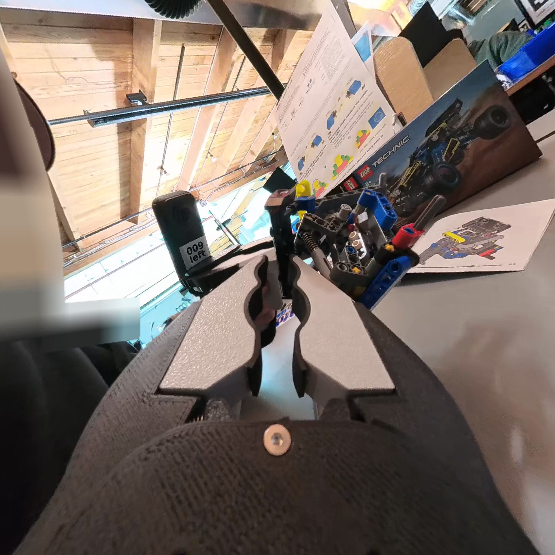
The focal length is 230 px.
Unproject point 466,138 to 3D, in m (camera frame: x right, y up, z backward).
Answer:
(0.258, 0.190, -0.318)

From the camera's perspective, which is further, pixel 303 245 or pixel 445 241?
pixel 445 241

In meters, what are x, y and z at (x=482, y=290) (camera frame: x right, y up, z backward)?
(0.160, -0.010, -0.182)

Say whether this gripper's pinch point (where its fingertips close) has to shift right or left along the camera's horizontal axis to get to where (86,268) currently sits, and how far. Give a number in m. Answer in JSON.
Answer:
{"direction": "left", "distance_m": 4.100}

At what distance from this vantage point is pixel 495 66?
1.377 meters

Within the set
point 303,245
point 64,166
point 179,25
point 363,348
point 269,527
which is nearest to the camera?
point 269,527

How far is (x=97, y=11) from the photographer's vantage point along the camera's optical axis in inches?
46.73

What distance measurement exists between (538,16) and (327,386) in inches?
114.06

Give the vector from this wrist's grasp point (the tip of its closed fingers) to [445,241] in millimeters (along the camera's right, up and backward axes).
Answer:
(183, 24, -101)

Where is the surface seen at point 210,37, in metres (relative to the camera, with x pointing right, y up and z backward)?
(-0.885, 3.144, -3.054)

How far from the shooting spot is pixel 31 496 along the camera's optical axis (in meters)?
0.167

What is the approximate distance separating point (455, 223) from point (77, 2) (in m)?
1.944

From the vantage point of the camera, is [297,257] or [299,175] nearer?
[297,257]

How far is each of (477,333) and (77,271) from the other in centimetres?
603.0

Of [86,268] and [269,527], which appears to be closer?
[269,527]

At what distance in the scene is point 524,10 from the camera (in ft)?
5.182

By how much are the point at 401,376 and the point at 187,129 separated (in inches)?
207.40

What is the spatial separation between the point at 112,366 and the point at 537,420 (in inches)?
17.49

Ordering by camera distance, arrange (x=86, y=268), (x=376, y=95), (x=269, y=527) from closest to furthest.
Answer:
(x=269, y=527) < (x=376, y=95) < (x=86, y=268)

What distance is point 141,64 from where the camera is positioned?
2.605 metres

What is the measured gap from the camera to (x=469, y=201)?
1.108 ft

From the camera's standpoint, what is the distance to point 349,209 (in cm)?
14.1

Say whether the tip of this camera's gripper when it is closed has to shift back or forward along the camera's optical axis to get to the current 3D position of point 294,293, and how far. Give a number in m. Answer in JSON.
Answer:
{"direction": "back", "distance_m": 0.047}

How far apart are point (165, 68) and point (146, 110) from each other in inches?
28.72

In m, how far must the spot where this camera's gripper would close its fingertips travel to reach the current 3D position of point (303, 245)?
0.019

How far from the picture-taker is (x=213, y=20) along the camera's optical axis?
5.529ft

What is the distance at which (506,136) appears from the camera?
11.87 inches
